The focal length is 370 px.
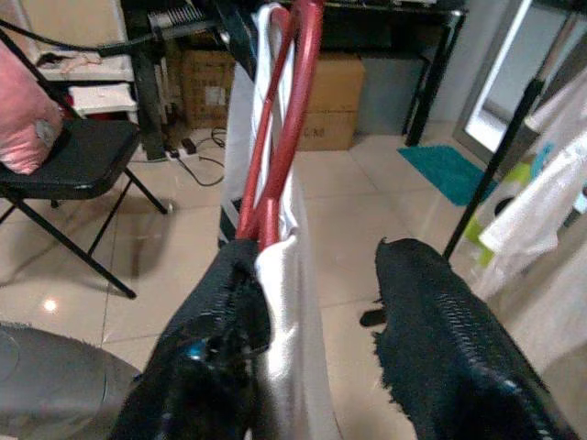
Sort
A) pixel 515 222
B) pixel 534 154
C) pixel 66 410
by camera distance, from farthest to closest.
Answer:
1. pixel 534 154
2. pixel 515 222
3. pixel 66 410

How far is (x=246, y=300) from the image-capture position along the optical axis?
0.07 metres

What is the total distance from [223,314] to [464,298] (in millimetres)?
43

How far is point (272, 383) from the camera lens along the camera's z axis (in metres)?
0.07

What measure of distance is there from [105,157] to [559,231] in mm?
1046

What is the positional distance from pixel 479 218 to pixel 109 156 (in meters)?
0.96

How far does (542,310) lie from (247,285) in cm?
79.8

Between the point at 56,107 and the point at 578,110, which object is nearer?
the point at 578,110

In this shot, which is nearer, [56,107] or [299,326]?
[299,326]

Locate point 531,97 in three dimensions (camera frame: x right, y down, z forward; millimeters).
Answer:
(475, -235, 736)

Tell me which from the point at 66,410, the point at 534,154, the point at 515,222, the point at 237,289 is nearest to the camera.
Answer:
the point at 237,289

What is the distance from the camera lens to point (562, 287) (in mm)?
660

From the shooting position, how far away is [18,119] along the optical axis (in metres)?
0.86

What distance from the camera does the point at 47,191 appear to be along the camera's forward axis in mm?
884

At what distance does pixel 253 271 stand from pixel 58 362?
34.0 cm

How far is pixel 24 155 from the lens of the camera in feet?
2.89

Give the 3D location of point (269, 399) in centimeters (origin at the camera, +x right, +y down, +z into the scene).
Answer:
(-0.4, 3.3, 6.7)

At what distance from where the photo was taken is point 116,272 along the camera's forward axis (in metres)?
1.16

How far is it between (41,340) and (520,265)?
708 millimetres

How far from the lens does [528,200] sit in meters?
0.59

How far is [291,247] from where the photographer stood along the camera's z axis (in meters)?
0.08

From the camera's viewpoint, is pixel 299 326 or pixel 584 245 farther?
pixel 584 245

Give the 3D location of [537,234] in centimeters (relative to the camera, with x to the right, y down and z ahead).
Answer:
(39.9, 3.0, 60.4)
